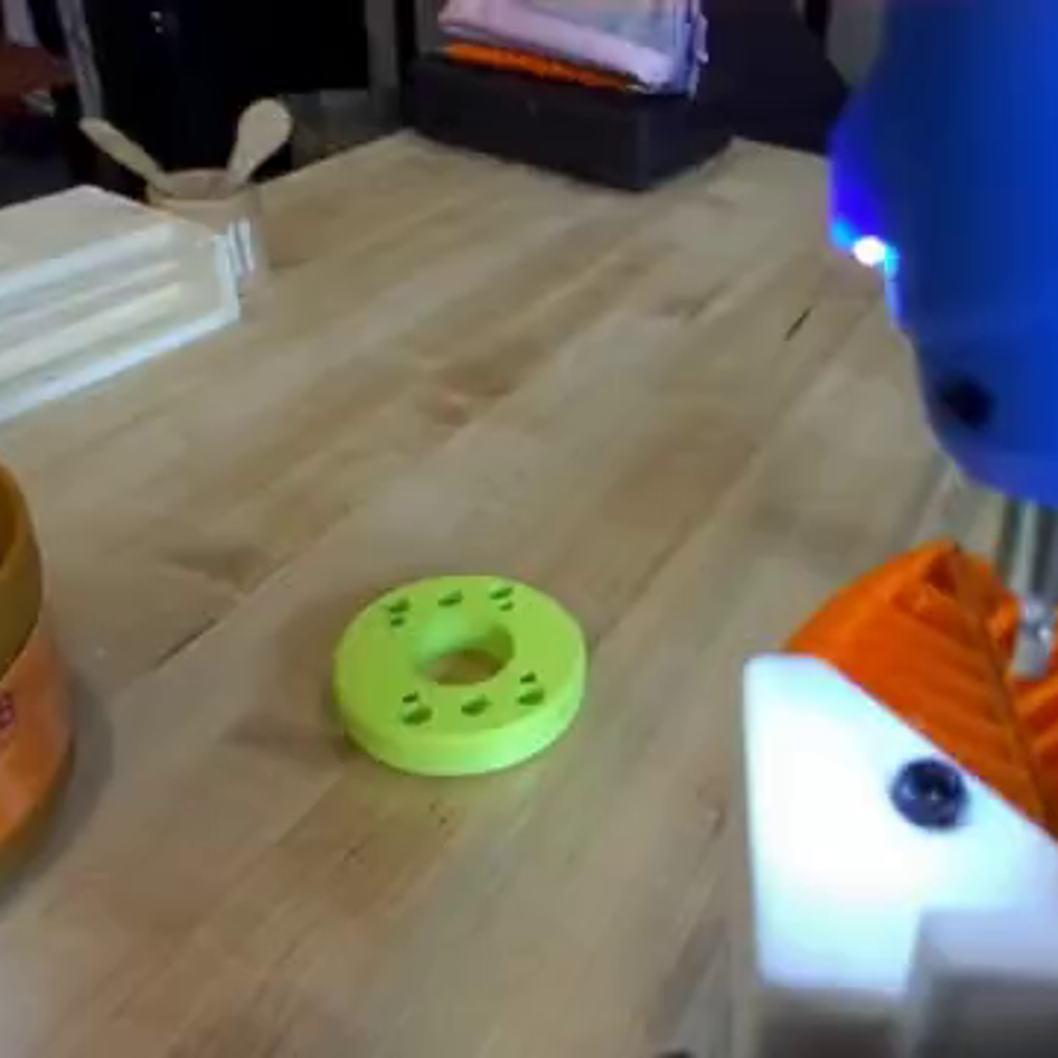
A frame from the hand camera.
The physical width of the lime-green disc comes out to 3.5 inches.
